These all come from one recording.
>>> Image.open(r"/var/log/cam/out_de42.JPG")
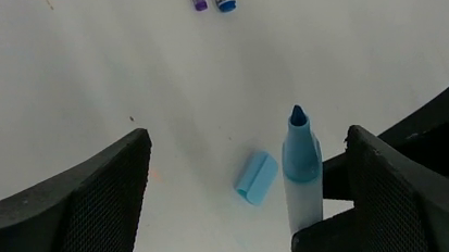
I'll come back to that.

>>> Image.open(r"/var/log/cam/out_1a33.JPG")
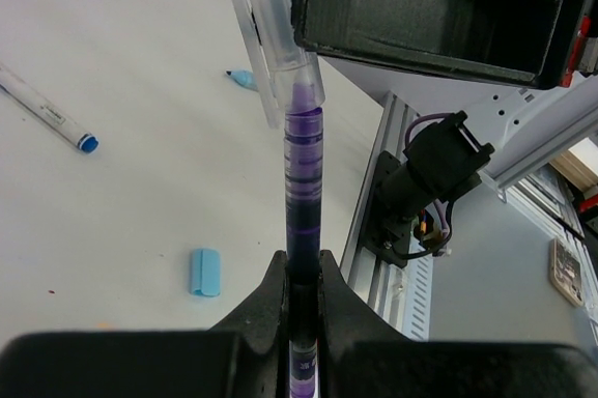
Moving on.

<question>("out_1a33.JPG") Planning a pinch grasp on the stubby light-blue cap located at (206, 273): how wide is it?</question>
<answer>1.0 inches.</answer>
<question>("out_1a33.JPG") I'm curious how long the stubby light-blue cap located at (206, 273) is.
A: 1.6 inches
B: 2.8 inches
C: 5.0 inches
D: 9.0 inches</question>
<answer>A</answer>
